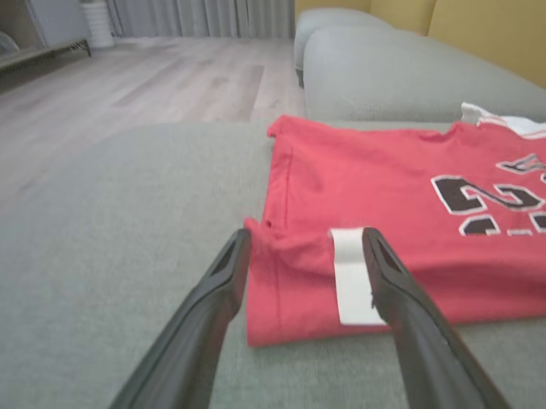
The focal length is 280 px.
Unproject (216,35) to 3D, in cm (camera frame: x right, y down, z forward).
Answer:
(-63.2, -191.6, 327.8)

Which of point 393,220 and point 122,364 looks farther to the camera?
point 393,220

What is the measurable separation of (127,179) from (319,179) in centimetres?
18.1

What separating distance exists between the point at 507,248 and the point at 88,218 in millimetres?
296

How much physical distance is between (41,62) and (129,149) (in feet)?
9.198

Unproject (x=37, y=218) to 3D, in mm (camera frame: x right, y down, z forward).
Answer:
(-196, 12, 249)

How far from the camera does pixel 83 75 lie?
201.0 centimetres

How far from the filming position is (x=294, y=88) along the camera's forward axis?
1.719 m

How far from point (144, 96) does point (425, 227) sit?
1777mm

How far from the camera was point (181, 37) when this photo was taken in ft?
10.724

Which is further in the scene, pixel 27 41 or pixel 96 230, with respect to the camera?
pixel 27 41

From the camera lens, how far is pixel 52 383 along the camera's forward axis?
0.451 feet

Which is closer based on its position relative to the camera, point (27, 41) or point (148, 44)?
point (27, 41)

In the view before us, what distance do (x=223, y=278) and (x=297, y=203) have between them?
0.451 feet

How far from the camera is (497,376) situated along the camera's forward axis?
11.6cm

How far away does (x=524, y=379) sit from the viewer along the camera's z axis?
0.113 metres

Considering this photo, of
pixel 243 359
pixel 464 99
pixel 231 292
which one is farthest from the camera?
pixel 464 99

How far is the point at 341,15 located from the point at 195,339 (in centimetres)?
224.3

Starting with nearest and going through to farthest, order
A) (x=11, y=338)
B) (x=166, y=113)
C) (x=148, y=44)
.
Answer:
(x=11, y=338) < (x=166, y=113) < (x=148, y=44)

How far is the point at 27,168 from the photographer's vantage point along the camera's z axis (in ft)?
3.488

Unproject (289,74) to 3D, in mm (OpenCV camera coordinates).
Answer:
(120, -908, 1969)

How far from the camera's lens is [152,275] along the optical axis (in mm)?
181

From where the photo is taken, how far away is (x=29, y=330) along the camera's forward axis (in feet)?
0.527
